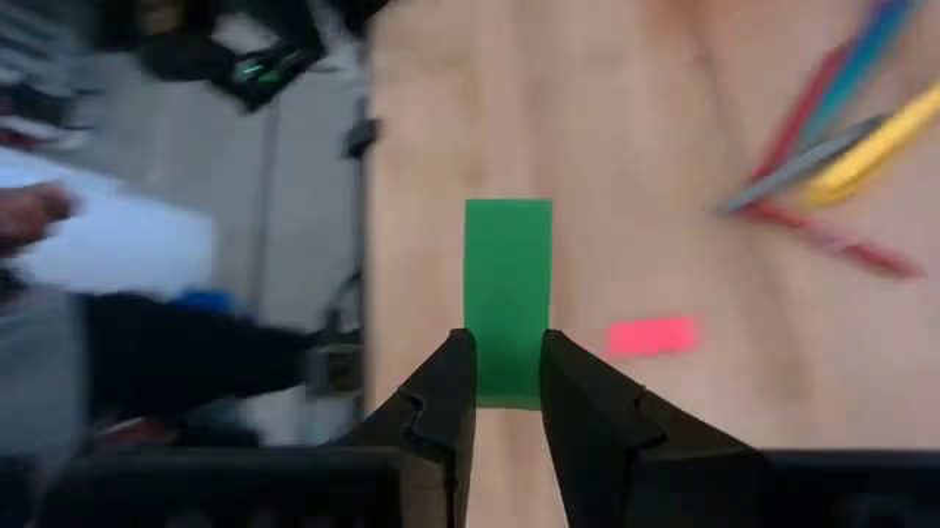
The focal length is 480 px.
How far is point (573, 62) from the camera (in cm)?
36.9
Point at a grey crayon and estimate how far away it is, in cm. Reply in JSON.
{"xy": [801, 166], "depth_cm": 24.9}
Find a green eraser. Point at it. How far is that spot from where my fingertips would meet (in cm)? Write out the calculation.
Where the fingertips would meet: at (511, 349), depth ≈ 10.9 cm
Green eraser: at (507, 242), depth ≈ 10.7 cm
Ahead = object depth - fingertip depth = 10.7 - 10.9 = -0.2 cm
Right of the fingertips ≈ -0.1 cm
Down from the fingertips ≈ -2.4 cm
Total distance = √(ahead² + right² + down²) = √((-0.2)² + (-0.1)² + (-2.4)²) = 2.4 cm
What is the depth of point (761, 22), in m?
0.285
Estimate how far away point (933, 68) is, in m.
0.230
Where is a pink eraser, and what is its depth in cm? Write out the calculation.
Position in the image: (651, 336)
Edge pixels: (610, 341), (695, 333)
Size in pixels = √((695 - 610)² + (341 - 333)²) = 85 px
True size ≈ 4.9 cm
Distance from the camera = focal length × true size / size in pixels = 480 × 4.9 / 85 = 27.7 cm
